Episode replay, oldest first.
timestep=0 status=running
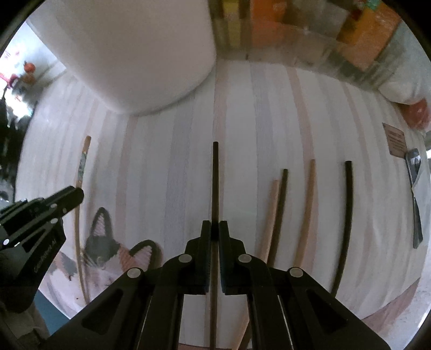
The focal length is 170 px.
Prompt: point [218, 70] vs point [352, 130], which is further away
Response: point [218, 70]

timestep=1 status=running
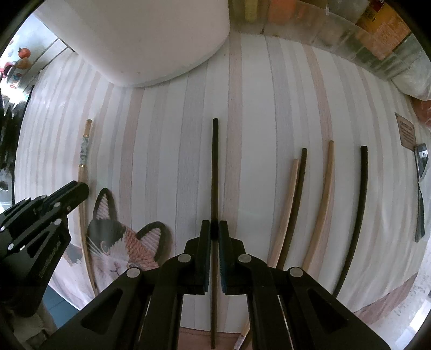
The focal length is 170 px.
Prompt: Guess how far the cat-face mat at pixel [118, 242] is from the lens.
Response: approx. 12.7 centimetres

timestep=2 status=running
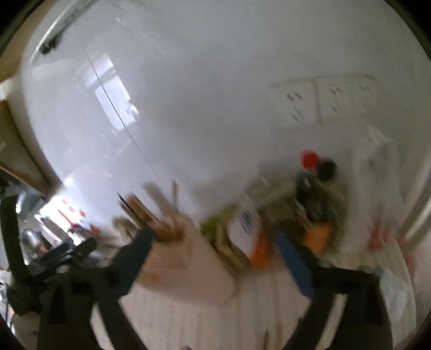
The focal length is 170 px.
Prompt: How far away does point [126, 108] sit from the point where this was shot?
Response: approx. 26.7 centimetres

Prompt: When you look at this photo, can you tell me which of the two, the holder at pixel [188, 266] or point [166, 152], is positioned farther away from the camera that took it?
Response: point [166, 152]

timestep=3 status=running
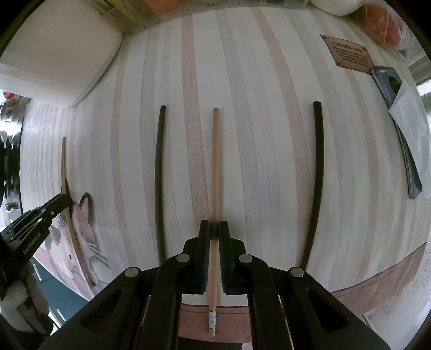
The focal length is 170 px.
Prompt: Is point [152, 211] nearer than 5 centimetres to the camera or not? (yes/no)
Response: no

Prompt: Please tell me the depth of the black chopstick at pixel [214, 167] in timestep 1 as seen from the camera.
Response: approx. 12.5 centimetres

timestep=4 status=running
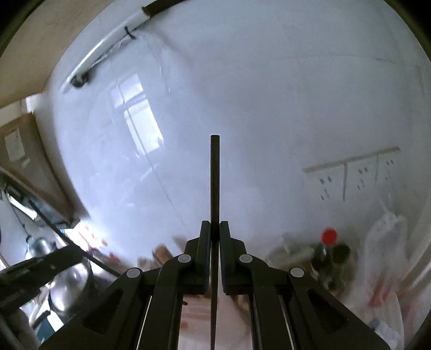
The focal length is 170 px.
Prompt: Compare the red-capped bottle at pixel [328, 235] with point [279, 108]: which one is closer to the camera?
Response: point [279, 108]

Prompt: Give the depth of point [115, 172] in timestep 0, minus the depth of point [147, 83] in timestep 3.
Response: 2.2 centimetres

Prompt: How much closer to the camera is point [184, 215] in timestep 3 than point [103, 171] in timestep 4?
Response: 23.8 centimetres

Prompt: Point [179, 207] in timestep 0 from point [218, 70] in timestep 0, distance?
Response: approx. 14.4 centimetres

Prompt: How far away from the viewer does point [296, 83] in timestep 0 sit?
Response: approx. 13.2 centimetres

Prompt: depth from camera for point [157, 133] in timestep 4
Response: approx. 28.5 centimetres

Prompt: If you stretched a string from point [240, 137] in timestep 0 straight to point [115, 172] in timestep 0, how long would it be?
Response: approx. 11.9 centimetres

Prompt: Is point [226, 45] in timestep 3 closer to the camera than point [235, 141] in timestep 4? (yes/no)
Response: yes

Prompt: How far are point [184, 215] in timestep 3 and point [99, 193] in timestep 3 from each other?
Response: approx. 9.1 centimetres

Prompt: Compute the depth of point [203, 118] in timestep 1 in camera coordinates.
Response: approx. 12.6 centimetres

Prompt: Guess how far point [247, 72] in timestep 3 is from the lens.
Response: approx. 9.7 centimetres

